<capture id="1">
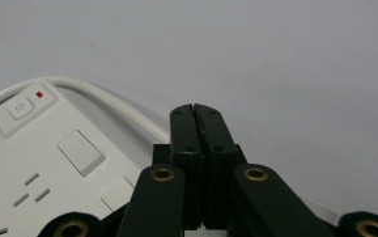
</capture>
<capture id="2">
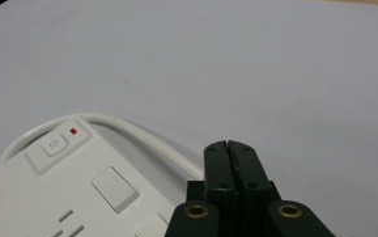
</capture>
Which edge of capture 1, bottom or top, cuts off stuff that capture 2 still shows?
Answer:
top
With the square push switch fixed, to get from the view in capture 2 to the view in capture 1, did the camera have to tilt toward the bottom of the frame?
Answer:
yes
